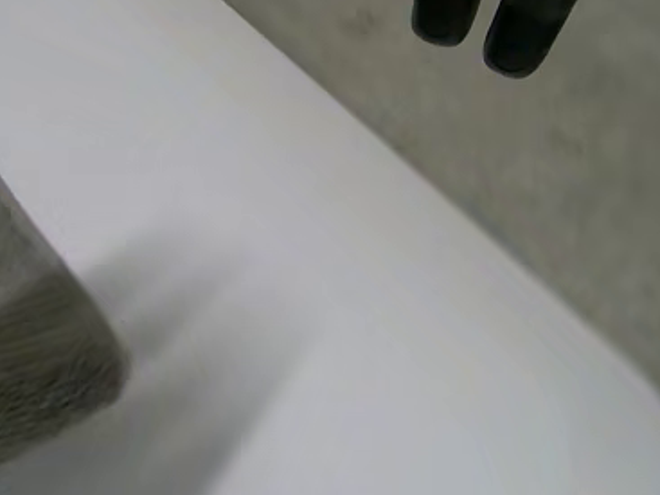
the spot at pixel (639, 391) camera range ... 677 mm
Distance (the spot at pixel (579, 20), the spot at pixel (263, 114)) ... 281 mm
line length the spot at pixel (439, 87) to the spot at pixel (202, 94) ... 246 mm
